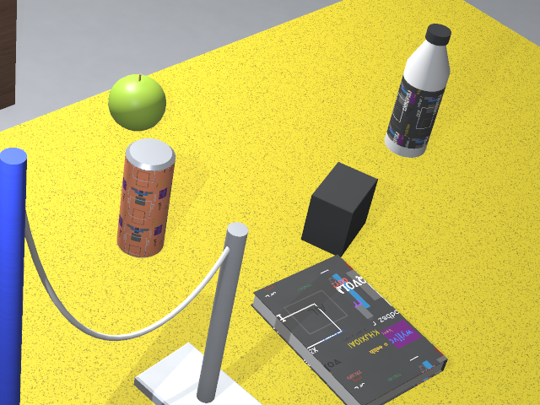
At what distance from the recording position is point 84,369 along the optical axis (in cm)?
113.1

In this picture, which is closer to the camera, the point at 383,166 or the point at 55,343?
the point at 55,343

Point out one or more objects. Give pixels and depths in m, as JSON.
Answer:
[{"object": "box", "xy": [338, 209], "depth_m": 1.277}, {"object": "bottle", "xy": [419, 94], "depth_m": 1.421}]

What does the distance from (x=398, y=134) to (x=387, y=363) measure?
391 millimetres

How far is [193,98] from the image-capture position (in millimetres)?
1508

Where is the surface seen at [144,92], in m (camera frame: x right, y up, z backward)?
(-0.154, 0.135, -1.393)

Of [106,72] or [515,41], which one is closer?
[515,41]

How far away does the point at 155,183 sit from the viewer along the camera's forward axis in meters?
1.19

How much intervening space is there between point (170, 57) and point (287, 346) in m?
2.16

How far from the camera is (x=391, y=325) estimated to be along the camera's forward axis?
3.998 feet

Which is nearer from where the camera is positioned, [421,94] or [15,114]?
[421,94]

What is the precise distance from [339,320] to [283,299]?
6.4 centimetres

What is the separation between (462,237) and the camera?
54.34 inches

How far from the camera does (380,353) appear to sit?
46.65 inches

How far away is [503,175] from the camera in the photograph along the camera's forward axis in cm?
149.0

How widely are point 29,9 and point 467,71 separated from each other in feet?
6.46

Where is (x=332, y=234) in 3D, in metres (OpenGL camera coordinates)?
(0.072, -0.037, -1.302)

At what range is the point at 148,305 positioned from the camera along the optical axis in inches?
47.68
